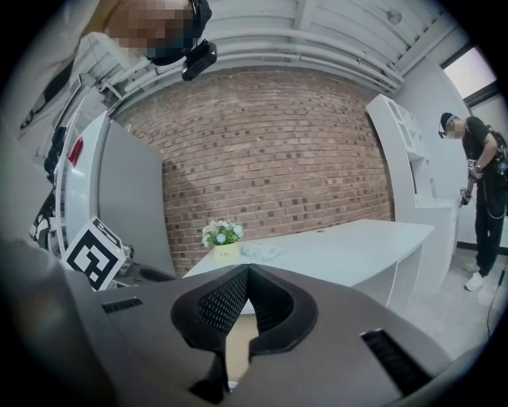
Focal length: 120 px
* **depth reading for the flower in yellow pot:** 49.0 cm
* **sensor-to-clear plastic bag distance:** 46.2 cm
